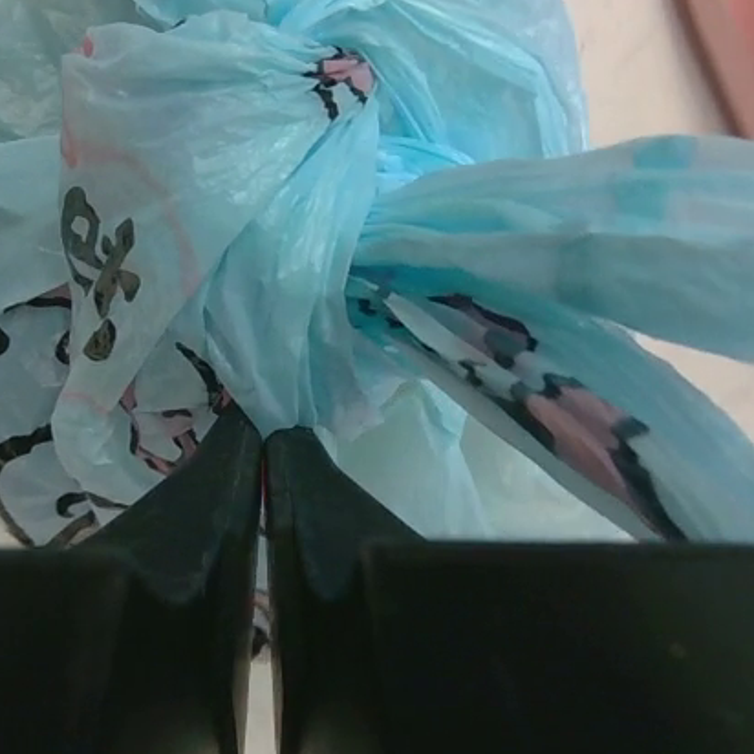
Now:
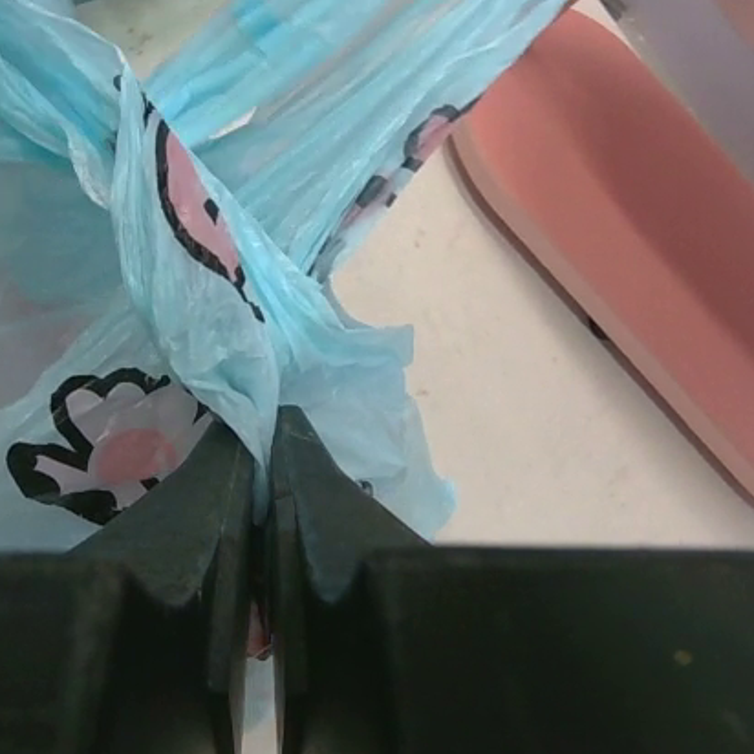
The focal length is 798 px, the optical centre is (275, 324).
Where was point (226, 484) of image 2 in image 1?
on the gripper
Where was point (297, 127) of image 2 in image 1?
out of view
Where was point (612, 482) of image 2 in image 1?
[726, 403]
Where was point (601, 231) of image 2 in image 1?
out of view
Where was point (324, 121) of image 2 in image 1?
out of view
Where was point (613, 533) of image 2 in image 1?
hidden
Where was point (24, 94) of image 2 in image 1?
out of view
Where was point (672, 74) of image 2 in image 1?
out of view
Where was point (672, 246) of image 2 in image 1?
out of view
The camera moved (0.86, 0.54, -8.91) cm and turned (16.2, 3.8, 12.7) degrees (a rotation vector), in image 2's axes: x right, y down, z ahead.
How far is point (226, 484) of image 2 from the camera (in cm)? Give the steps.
In image 1: it moves with the camera, so can't triangulate
Depth: about 10.0 cm
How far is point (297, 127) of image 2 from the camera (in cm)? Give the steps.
In image 1: out of view, so can't triangulate
Depth: about 14.3 cm
